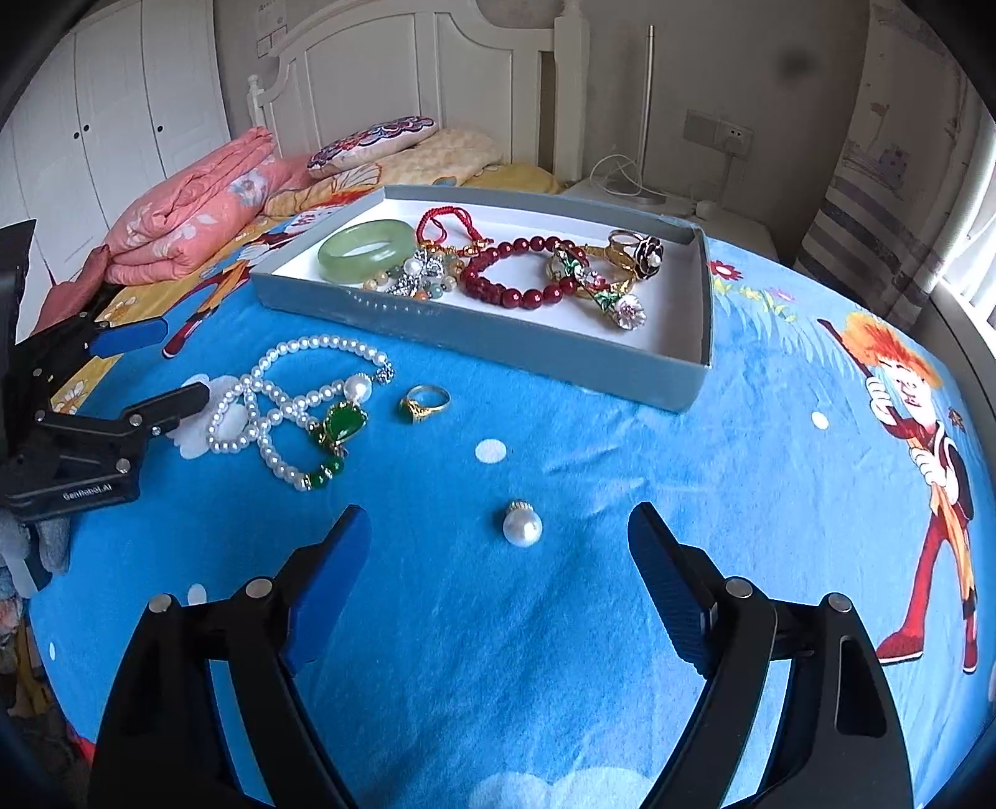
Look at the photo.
[INFO] the loose pearl physical width (millimeters): 14
[INFO] farther item, the grey-blue jewelry box vs the white nightstand: white nightstand
